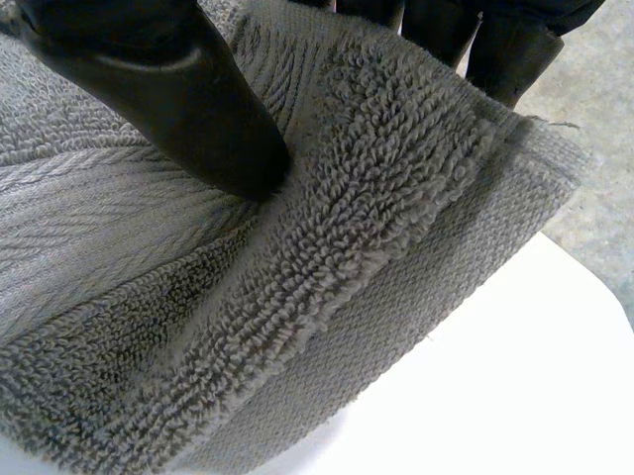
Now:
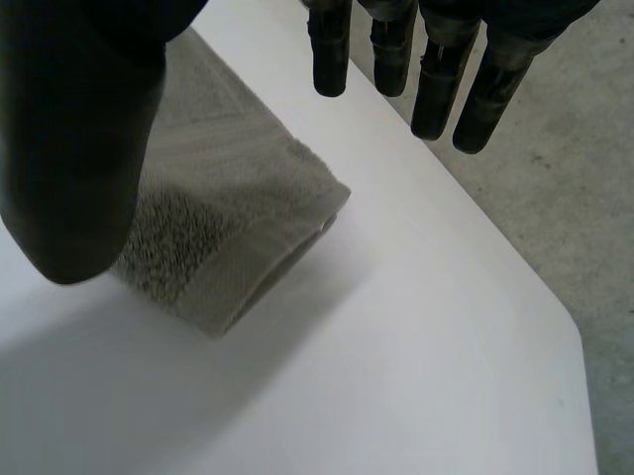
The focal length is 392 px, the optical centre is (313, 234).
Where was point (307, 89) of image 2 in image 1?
hidden
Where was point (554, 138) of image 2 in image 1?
[550, 100]
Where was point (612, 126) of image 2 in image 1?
[610, 76]
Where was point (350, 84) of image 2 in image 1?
hidden
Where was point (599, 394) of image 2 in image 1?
out of view
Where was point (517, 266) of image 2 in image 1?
[538, 242]
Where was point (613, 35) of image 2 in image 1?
out of view
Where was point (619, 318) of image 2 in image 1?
out of view
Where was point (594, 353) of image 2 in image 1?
out of view
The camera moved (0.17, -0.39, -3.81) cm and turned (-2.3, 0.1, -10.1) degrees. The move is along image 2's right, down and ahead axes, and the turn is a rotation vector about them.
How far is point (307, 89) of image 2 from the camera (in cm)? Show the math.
Same point in image 1: hidden, so can't triangulate
Estimated depth ≈ 45.1 cm
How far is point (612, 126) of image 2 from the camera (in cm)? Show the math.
Same point in image 1: (610, 76)
Lens distortion: small
Without the rotation = (610, 76) rotated by (2.3, -0.1, 10.1) degrees = (638, 113)
Shift in x = 638 - 612 = 26 px
Pixels from centre = 638 - 313 = 325 px
Depth = (focal length × move right - pixels from centre × move ahead) / shift = (392 × 0.17 - 325 × (-3.81)) / 26 = (66.64 - (-1238.25)) / 26 = 1304.89 / 26 = 50.2 cm
